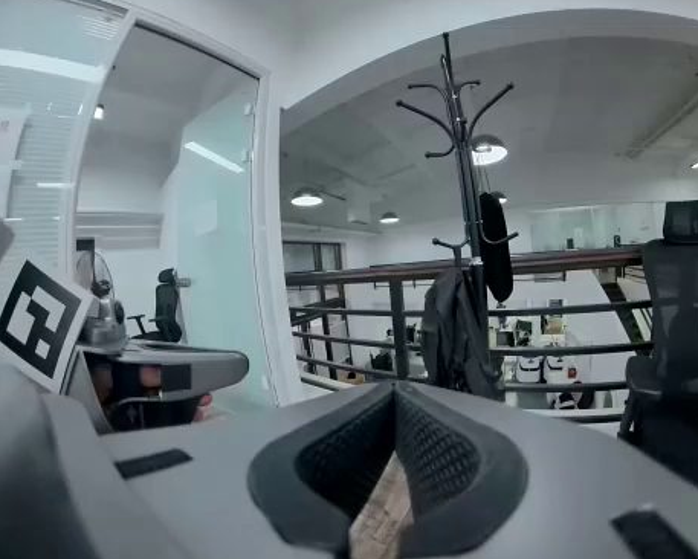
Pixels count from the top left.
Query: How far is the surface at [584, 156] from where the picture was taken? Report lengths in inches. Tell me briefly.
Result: From the lens, the surface at [584, 156] is about 112.4in away.
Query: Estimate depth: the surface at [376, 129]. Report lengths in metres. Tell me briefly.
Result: The surface at [376, 129] has a depth from the camera of 3.350m.
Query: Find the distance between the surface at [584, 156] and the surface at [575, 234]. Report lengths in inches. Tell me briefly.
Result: The direct distance between the surface at [584, 156] and the surface at [575, 234] works out to 73.8in.
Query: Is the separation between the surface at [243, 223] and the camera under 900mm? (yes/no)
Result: No.
